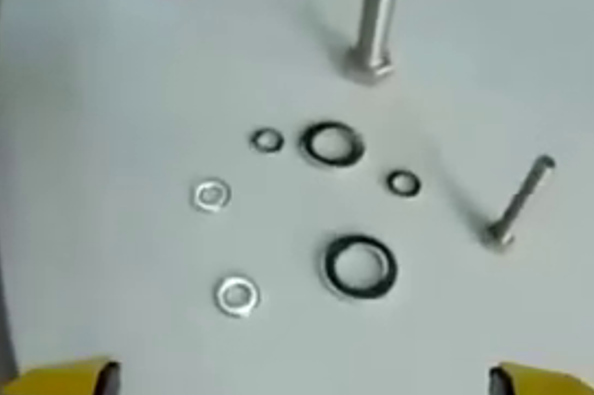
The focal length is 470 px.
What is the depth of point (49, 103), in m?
0.279
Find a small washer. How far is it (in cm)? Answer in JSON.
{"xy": [313, 132], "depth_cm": 26.4}
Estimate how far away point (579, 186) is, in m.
0.242
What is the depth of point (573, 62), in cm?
33.6
